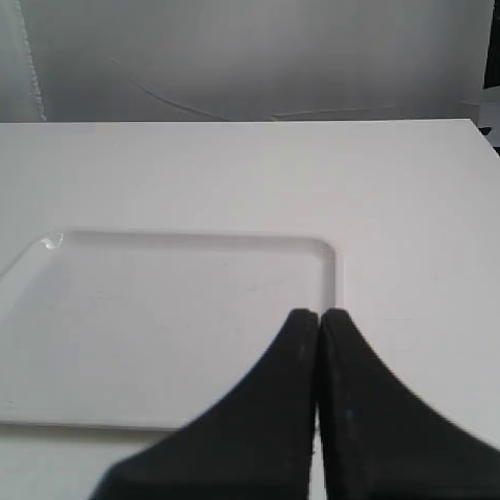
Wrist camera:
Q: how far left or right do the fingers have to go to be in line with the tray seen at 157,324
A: Left by 0.107 metres
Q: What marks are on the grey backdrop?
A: It has a few faint crease-like lines.
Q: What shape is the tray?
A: Rectangular with rounded corners
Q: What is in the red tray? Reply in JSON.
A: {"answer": "The tray is white, not red, and nothing is visible in it."}
